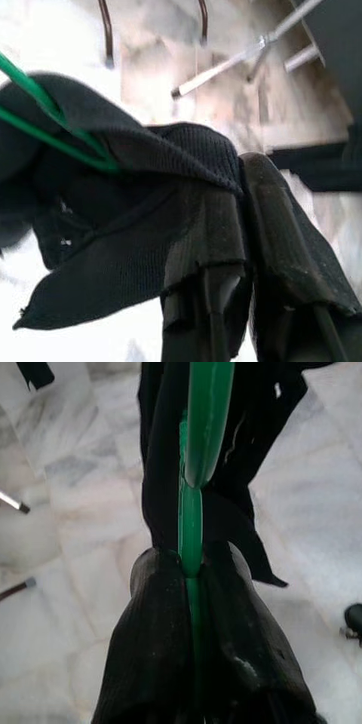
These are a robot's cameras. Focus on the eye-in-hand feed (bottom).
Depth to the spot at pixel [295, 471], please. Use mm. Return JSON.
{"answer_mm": 860}
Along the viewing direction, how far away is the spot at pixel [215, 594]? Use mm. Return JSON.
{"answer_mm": 68}
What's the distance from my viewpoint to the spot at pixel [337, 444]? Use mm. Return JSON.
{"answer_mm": 862}
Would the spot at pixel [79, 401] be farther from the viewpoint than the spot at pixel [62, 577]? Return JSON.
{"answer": true}
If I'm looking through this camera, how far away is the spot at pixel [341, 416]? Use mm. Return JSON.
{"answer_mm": 884}
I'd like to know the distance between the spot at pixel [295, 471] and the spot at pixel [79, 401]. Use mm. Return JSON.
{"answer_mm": 725}
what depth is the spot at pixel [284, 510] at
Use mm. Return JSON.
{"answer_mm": 831}
